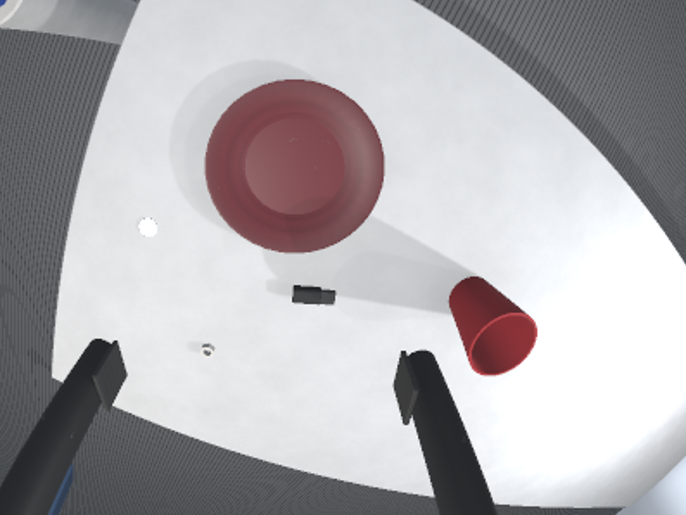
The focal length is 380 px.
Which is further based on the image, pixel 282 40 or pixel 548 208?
pixel 548 208

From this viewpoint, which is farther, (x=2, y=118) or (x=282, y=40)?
(x=2, y=118)

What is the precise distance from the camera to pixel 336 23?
0.318 m

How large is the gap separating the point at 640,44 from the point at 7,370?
2873 millimetres

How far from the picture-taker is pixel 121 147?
0.339 m

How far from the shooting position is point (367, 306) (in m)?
0.451

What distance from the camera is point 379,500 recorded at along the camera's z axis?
1.766 meters

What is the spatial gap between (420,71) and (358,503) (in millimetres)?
2064

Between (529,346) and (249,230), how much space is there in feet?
1.071

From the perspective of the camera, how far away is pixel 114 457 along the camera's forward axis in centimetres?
146.3

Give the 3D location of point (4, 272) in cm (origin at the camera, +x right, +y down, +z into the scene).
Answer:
(-123.3, 3.6, 100.6)

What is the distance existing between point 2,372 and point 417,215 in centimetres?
189.1

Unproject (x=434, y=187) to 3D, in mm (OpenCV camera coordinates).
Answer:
(99, -75, 398)

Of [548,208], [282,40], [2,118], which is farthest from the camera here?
[2,118]

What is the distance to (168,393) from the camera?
1.578ft

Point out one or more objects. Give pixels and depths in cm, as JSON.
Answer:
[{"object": "plug", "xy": [313, 296], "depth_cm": 42.1}, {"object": "plate", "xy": [294, 166], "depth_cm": 36.9}, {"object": "coin", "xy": [147, 227], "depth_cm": 37.7}, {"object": "cup", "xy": [500, 337], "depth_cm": 42.3}]

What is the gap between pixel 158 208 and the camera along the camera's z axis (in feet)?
1.220

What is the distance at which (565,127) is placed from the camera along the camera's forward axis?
38.2 cm
